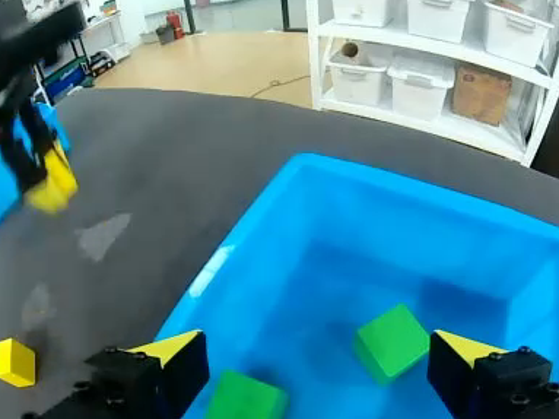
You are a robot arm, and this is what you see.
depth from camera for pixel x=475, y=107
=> Estimated at 47.3 in.
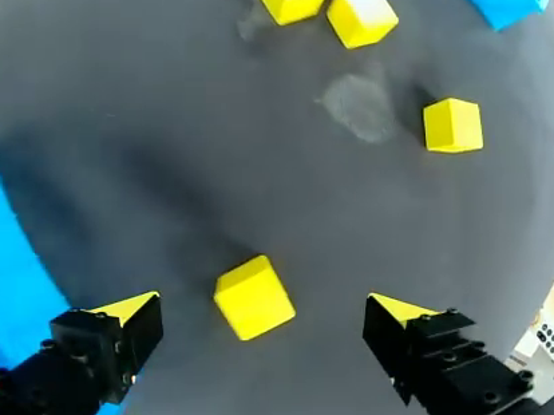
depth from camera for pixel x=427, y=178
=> Estimated at 6.9 in.
